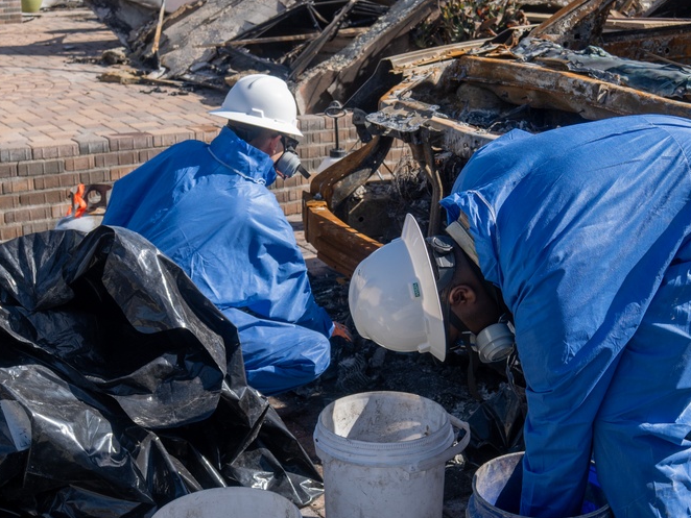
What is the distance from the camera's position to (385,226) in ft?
17.8

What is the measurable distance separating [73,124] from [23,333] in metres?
4.42

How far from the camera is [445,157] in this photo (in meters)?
4.48

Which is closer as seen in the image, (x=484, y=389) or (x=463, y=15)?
(x=484, y=389)

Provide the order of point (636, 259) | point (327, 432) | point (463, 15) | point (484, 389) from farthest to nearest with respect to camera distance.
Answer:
point (463, 15) → point (484, 389) → point (327, 432) → point (636, 259)

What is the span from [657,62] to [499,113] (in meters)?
1.31

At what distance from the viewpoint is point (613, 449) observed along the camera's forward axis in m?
2.61

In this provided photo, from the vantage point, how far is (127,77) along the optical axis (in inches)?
383

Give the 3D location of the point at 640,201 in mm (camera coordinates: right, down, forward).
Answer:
(747, -146, 2574)

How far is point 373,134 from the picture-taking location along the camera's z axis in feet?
16.4

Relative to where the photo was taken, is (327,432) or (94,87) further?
(94,87)

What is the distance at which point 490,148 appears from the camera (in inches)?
115

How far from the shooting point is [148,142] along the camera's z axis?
6.77 metres

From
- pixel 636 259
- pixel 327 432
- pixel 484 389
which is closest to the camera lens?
pixel 636 259

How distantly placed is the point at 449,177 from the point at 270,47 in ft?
18.9

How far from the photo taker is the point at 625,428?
2.58m

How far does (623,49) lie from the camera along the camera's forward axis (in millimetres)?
5505

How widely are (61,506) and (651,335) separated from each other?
181 cm

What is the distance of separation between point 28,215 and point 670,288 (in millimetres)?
4719

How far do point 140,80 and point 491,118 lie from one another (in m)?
5.84

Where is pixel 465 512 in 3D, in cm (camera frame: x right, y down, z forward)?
(42, 89, 357)

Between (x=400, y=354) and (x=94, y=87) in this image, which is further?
(x=94, y=87)

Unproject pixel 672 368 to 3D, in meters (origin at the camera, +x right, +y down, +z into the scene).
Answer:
(0.83, 0.28, 2.57)
